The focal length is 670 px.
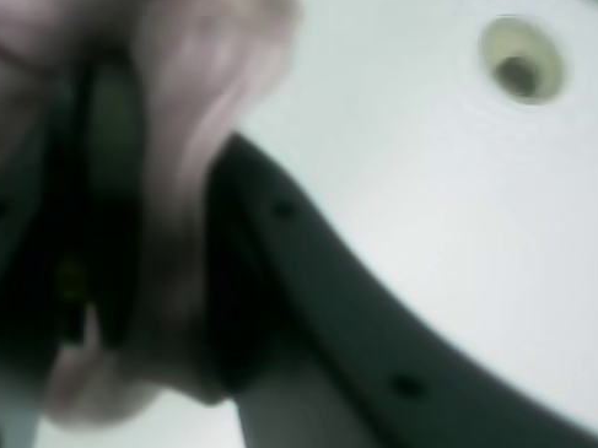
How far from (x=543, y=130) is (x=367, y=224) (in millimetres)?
134

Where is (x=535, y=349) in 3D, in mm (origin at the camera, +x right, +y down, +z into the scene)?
(129, 69, 434)

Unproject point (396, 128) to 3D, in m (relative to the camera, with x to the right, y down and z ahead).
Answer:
(0.055, -0.058, 0.422)

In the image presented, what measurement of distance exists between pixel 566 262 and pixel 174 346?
39.0 cm

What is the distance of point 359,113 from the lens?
41.6 centimetres

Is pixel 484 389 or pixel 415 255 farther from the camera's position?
pixel 415 255

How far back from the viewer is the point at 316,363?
0.222ft

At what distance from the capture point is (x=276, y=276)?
0.248 feet

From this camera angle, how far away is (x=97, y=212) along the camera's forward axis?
9.2 centimetres

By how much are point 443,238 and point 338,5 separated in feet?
0.501

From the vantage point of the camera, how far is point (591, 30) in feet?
1.604

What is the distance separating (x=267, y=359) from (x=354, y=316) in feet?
0.050

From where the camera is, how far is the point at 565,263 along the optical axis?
449 millimetres

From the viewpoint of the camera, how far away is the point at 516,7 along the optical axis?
470 mm

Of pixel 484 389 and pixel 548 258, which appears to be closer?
pixel 484 389

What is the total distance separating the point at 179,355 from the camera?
98 millimetres

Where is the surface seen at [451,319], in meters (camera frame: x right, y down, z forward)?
(0.081, 0.052, 0.417)

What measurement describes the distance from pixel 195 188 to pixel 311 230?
0.021 meters

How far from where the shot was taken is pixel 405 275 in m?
0.413

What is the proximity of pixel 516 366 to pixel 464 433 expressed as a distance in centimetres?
38.8
